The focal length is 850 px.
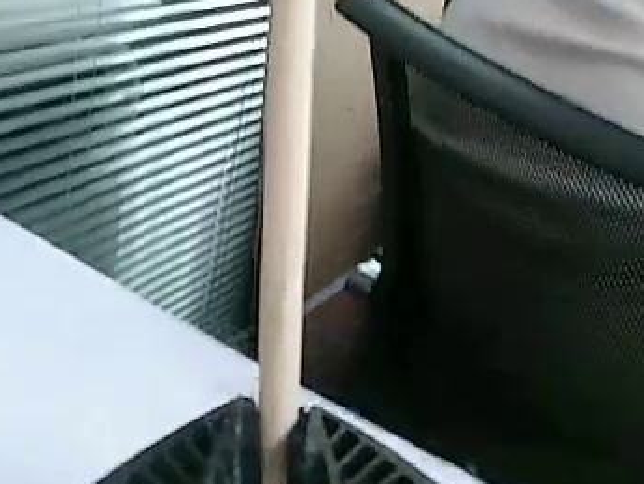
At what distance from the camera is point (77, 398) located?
0.44 metres

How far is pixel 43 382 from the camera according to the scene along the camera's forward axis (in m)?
0.45

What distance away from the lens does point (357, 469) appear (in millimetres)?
113

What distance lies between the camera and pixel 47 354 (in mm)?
465

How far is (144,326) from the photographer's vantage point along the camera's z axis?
50.1 centimetres

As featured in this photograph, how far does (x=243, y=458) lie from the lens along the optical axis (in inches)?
4.89

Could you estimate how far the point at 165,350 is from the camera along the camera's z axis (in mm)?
487

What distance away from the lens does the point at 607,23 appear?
510 mm
